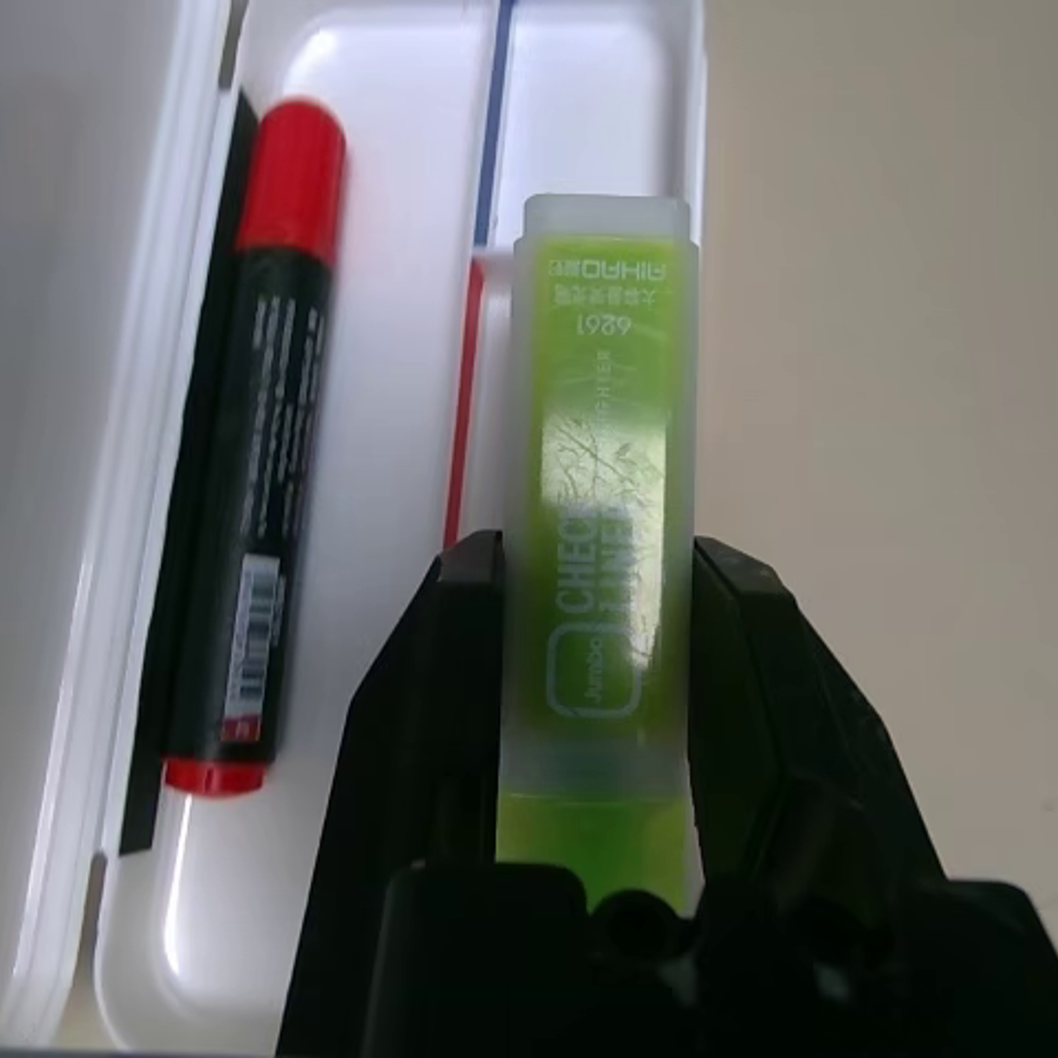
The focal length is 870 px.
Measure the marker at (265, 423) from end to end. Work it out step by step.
True size ≈ 12.3 cm
Endpoints: (214, 796), (310, 102)
Apparent size = √((310 − 214)² + (796 − 102)²) = 701 px
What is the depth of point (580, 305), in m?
0.11
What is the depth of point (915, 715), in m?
0.14
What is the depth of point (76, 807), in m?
0.13
